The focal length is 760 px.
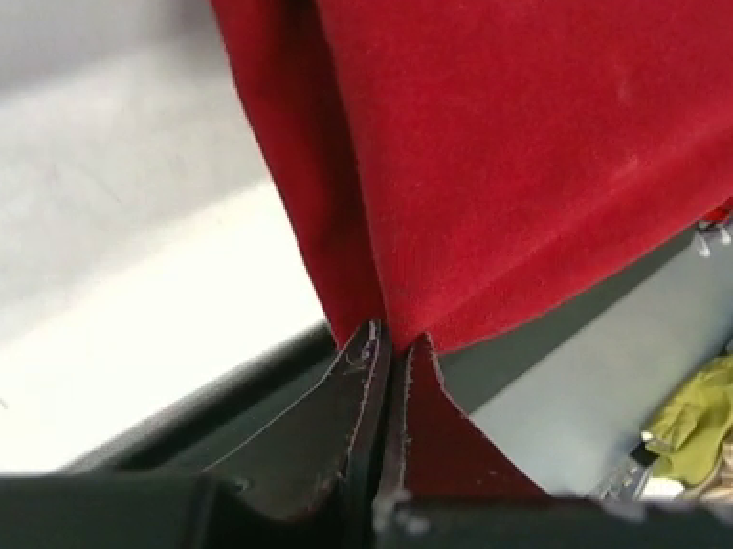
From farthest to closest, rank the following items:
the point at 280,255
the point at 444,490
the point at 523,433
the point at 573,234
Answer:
the point at 523,433 → the point at 280,255 → the point at 573,234 → the point at 444,490

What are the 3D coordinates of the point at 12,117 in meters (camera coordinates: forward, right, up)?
(0.174, -0.080, 0.036)

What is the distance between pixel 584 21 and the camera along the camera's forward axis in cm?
17.9

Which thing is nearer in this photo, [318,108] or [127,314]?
[318,108]

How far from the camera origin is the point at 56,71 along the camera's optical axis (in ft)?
0.573

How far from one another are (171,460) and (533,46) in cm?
20.2

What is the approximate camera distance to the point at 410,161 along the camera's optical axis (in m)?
0.158

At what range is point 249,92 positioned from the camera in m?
0.183

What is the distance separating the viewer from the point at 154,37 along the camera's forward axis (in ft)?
0.606

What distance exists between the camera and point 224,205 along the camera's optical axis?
0.759 feet

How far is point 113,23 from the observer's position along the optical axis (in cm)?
17.7

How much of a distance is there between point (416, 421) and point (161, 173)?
0.455ft

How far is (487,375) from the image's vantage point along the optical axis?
0.440 meters

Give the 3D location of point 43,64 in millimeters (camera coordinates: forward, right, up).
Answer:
(172, -72, 47)

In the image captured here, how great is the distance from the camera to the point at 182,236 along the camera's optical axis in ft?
0.748

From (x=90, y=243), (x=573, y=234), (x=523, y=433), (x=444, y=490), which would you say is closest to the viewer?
(x=444, y=490)

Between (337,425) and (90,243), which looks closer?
(337,425)

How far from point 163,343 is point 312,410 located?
0.161 m

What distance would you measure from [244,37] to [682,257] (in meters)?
0.473

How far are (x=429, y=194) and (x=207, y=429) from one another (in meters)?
0.174

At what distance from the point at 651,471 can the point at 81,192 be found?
0.829m

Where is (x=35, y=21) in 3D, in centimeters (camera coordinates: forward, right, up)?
(16.5, -7.1, 5.5)

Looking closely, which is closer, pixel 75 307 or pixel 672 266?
pixel 75 307
